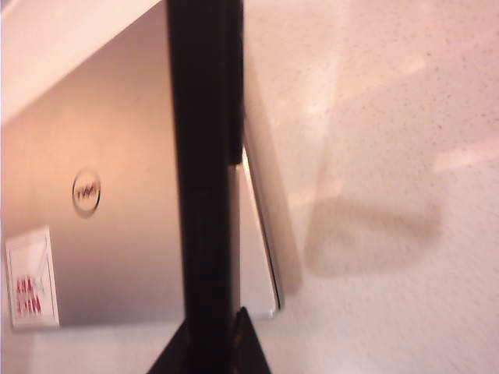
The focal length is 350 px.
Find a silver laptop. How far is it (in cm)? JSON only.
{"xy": [90, 235], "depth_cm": 29.3}
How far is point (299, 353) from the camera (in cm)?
21.3
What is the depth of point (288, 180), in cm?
21.8
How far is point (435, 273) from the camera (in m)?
0.175
